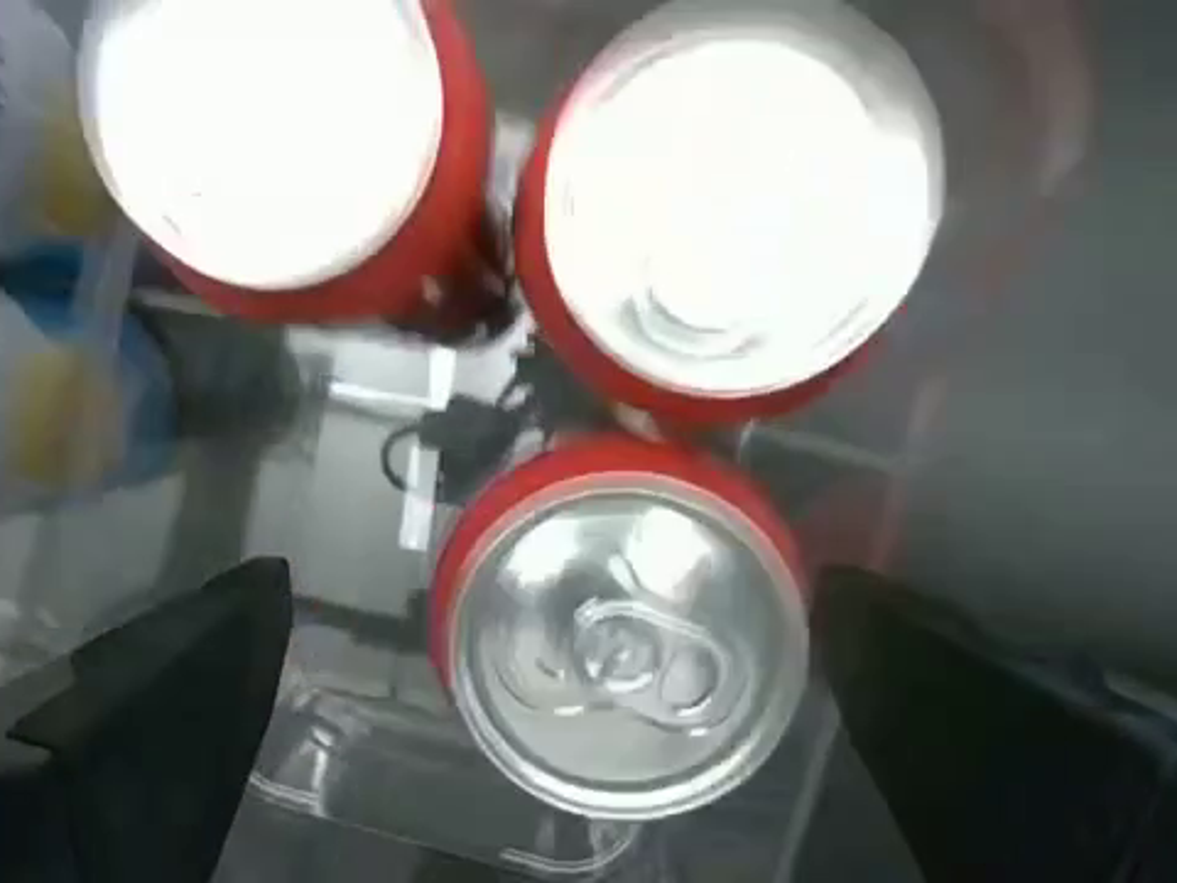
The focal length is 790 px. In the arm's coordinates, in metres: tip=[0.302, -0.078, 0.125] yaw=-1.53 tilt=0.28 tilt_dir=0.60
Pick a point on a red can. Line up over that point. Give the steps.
Red can: pixel (293, 111)
Where the gripper would land: (561, 552)
Gap right in the picture ≈ -0.041 m
Gap up in the picture ≈ 0.068 m
Picture right, in the arm's axes = (cos(yaw), sin(yaw)) = (cos(-1.53), sin(-1.53)) = (0.041, -0.999)
Picture up, in the arm's axes = (-sin(yaw), cos(yaw)) = (0.999, 0.041)
Move = gap right × picture right + gap up × picture up = -0.041 × (0.041, -0.999) + 0.068 × (0.999, 0.041) = (0.066, 0.044) m
Goal = tip + move = (0.302, -0.078) + (0.066, 0.044) = (0.368, -0.034) m
Distance to move = √(0.066² + 0.044²) = 0.079 m
Lined up before moving (within 0.02 m)? 0.079 ≥ 0.02, so no
